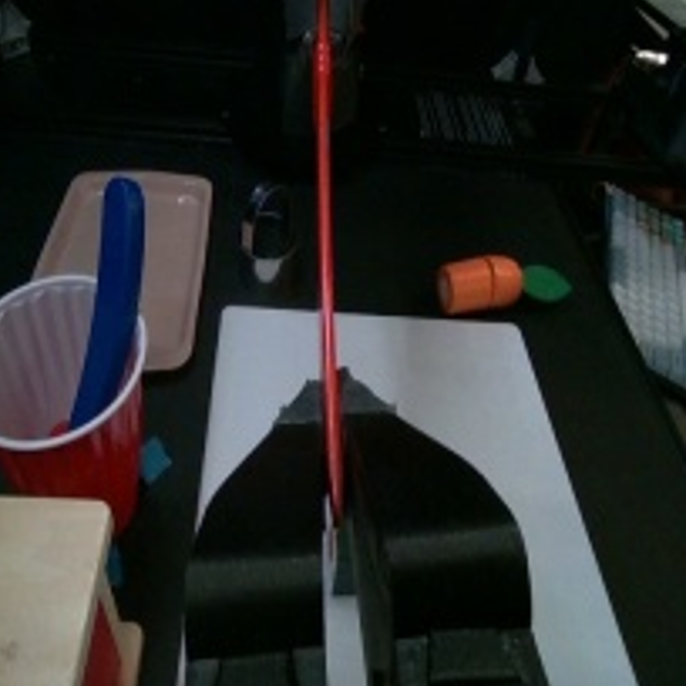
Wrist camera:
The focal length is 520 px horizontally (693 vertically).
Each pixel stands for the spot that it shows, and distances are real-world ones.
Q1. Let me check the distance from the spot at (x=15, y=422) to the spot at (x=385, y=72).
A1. It comes to 607 mm.

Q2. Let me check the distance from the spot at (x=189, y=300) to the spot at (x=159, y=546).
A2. It comes to 169 mm.

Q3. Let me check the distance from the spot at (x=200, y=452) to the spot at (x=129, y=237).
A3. It comes to 147 mm.

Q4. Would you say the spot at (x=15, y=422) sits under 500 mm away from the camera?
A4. yes

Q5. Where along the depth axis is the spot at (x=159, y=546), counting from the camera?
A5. About 325 mm from the camera.

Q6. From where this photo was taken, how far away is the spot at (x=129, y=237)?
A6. Maybe 257 mm.

